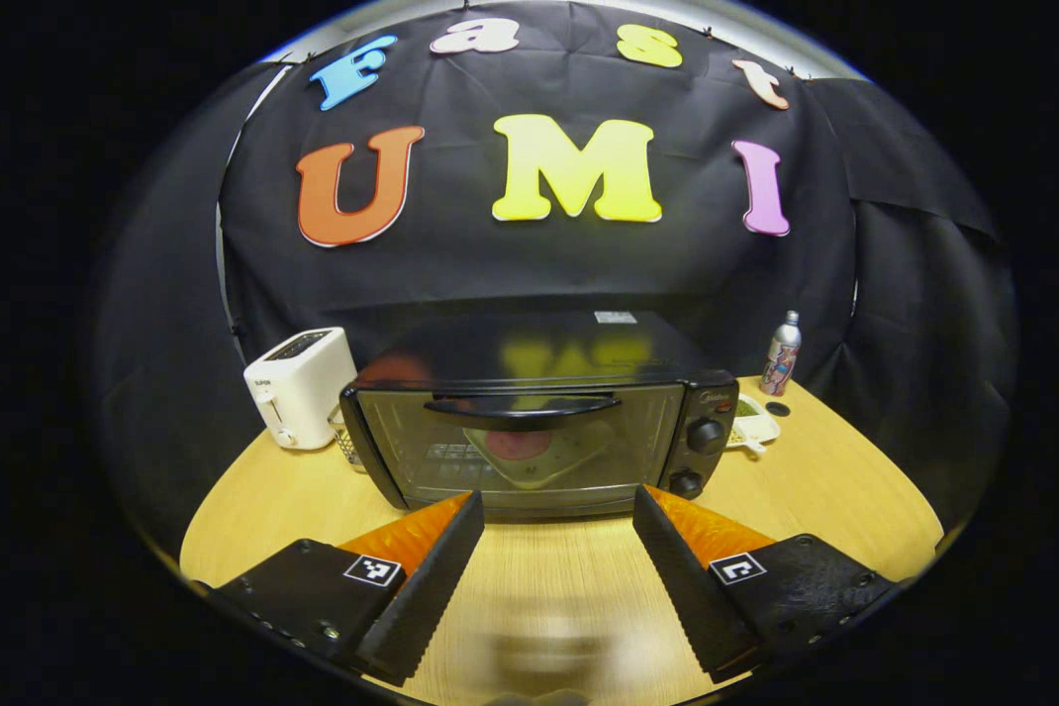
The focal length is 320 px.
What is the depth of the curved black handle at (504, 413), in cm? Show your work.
Real size ≈ 11.2 cm
Endpoints: (440, 415), (602, 411)
Size in pixels = √((602 − 440)² + (415 − 411)²) = 162 px
Distance from the camera = focal length × real size ÷ size in pixels = 320 × 11.2 ÷ 162 = 22.1 cm
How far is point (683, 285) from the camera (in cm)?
60.1
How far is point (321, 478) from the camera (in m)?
0.315
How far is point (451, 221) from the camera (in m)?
0.503
